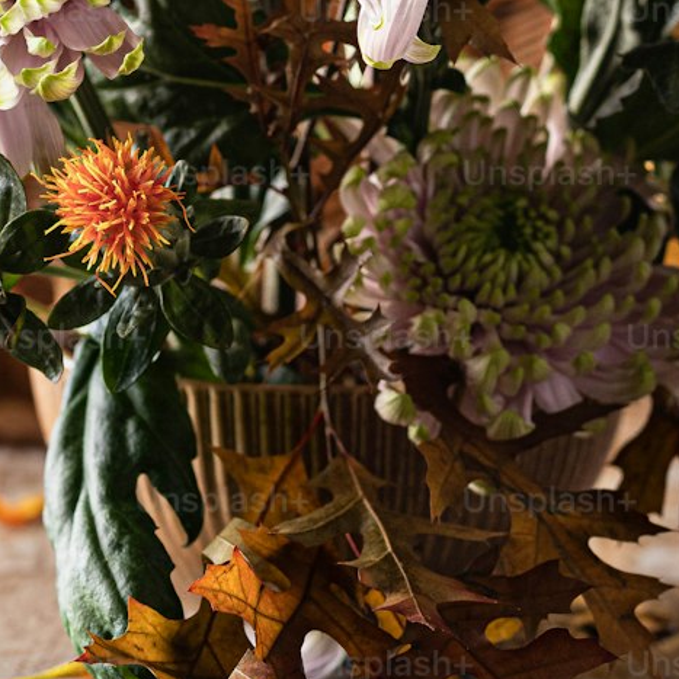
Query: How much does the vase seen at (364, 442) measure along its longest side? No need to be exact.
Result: 15 centimeters.
